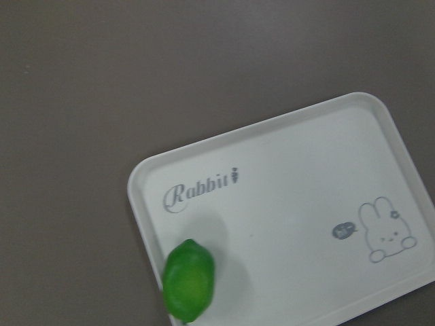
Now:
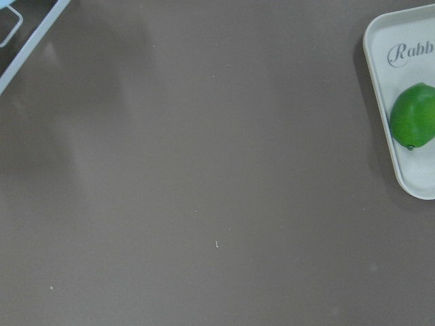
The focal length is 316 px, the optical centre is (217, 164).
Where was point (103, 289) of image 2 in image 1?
out of view
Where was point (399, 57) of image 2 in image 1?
[178, 200]
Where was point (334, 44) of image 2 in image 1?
[100, 195]
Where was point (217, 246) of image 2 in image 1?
out of view
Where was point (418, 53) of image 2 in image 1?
[199, 194]
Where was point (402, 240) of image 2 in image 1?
out of view
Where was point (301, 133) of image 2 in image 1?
[65, 310]
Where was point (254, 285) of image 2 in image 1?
out of view
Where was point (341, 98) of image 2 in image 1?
[112, 259]
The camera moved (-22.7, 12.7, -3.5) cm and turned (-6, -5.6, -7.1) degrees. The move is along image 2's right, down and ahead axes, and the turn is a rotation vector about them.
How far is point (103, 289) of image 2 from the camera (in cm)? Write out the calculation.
Match in image 1: out of view, so can't triangulate
Estimated depth ≈ 34.7 cm
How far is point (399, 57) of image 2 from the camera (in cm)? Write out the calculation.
Match in image 1: (178, 200)
Lens distortion: small
Without the rotation = (178, 200) rotated by (6, 5.6, 7.1) degrees = (207, 164)
Shift in x = 207 − 399 = -192 px
Pixels from centre = 207 − 217 = -10 px
Depth = (focal length × move right − pixels from centre × move ahead) / shift = (316 × (-22.7) − (-10) × (-3.5)) / (-192) = (-7173.2 − 35) / (-192) = -7208.2 / (-192) = 37.5 cm
